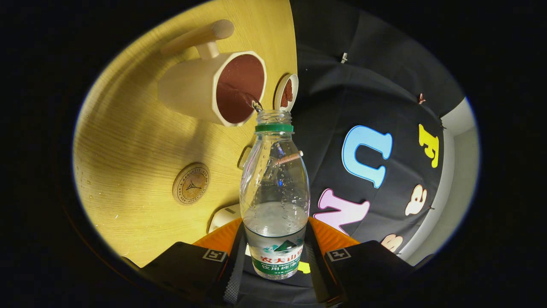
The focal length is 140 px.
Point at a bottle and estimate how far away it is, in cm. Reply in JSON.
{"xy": [274, 189], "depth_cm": 9.7}
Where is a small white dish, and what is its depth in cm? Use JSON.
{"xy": [291, 76], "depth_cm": 42.5}
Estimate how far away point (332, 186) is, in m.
0.61
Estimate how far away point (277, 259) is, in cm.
9.5
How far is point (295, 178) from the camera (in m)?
0.10
